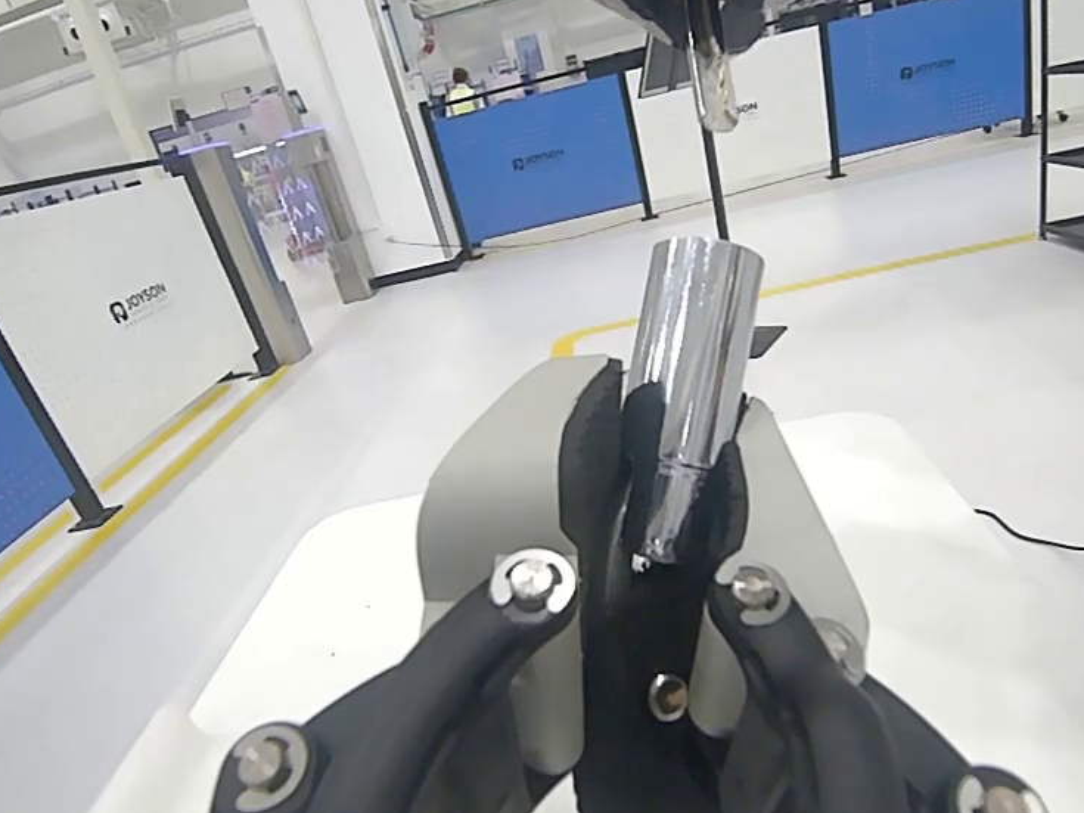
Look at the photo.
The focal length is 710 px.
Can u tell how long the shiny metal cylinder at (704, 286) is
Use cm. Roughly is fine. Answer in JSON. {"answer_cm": 5}
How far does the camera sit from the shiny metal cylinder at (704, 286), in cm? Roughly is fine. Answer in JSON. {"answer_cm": 11}
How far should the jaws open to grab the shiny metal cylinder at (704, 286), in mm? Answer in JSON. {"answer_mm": 18}
